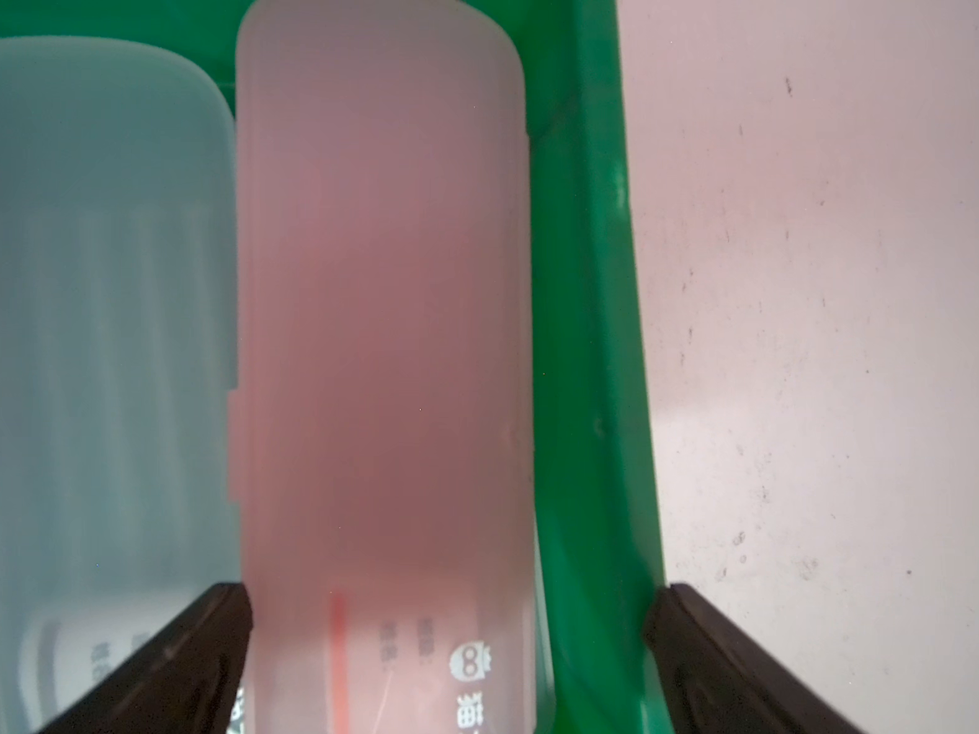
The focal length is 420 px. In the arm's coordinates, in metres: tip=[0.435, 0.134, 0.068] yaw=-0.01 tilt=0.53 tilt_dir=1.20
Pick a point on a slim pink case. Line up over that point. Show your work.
Slim pink case: at (348, 213)
Going straight down, the gripper lands at: (464, 602)
Gap right in the picture: about -0.028 m
Gap up in the picture: about 0.086 m
Picture right, in the arm's axes = (cos(yaw), sin(yaw)) = (cos(-0.01), sin(-0.01)) = (1.000, -0.010)
Picture up, in the arm's axes = (-sin(yaw), cos(yaw)) = (0.010, 1.000)
Move = gap right * picture right + gap up * picture up = -0.028 * (1.000, -0.010) + 0.086 * (0.010, 1.000) = (-0.027, 0.086) m
Target = tip + move = (0.435, 0.134) + (-0.027, 0.086) = (0.408, 0.220) m
Distance to move = sqrt((-0.027)^2 + 0.086^2) = 0.090 m
Lined up to begin with (within 0.02 m)? 0.090 >= 0.02, so no
